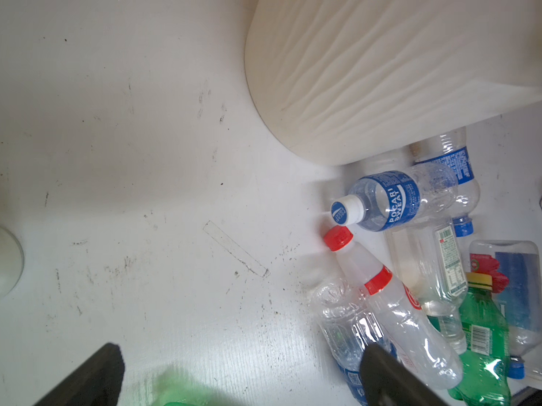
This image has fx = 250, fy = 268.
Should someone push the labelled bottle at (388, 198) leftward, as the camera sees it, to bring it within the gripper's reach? yes
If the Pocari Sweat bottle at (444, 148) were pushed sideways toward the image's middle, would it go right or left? left
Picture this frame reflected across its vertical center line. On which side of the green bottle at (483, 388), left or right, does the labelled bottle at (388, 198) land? right
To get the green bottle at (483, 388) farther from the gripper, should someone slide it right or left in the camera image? right
